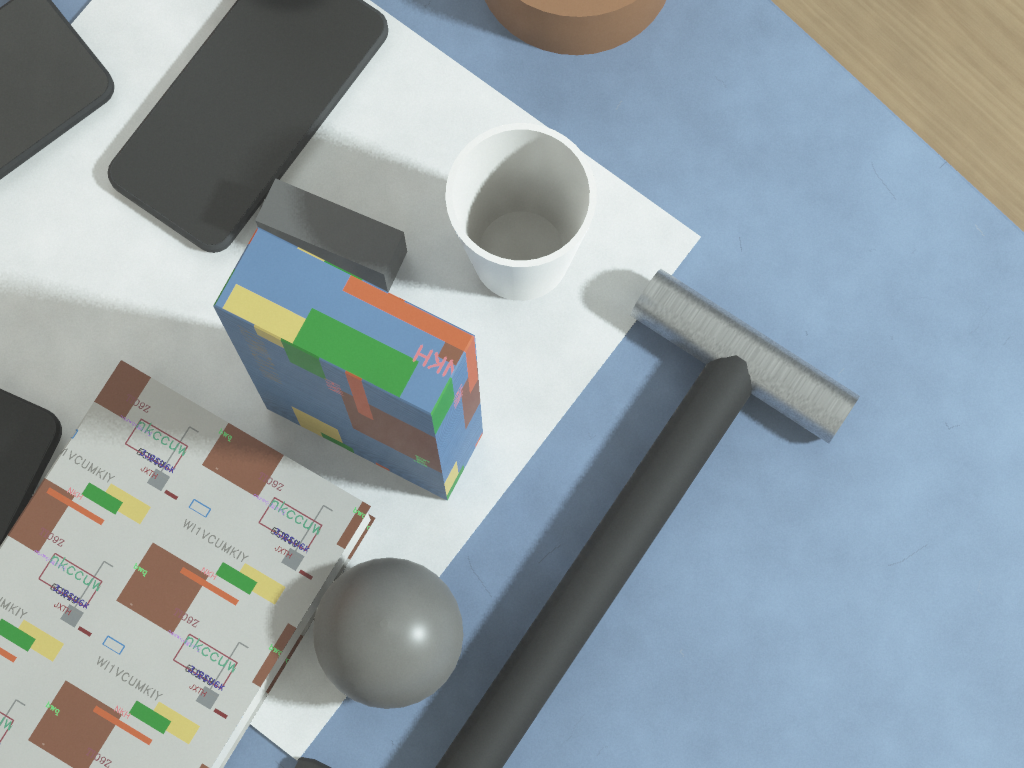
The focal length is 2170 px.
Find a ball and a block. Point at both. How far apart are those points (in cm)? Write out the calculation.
Ball: pixel (388, 633), depth ≈ 93.2 cm
Block: pixel (334, 233), depth ≈ 100.9 cm
Gap across the image ≈ 17.9 cm
Depth gap = 100.9 - 93.2 = 7.7 cm
Distance = √(gap across the image² + depth gap²) = √(17.9² + 7.7²) = 19.5 cm
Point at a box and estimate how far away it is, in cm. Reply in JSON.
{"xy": [354, 362], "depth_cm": 83.6}
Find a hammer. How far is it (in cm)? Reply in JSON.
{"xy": [648, 499], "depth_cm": 98.6}
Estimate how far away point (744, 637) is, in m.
0.999
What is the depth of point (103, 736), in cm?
95.6
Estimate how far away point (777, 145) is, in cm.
105.4
